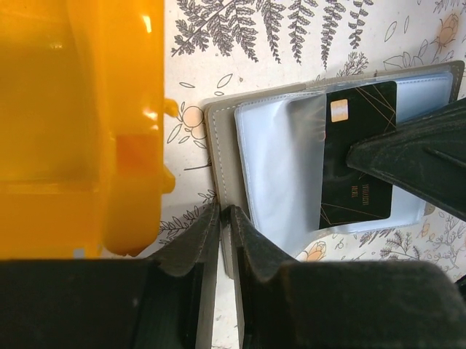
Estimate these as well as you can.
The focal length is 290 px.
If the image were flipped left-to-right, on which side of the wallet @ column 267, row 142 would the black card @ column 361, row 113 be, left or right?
left
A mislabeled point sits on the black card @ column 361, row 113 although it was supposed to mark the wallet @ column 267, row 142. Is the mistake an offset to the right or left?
right
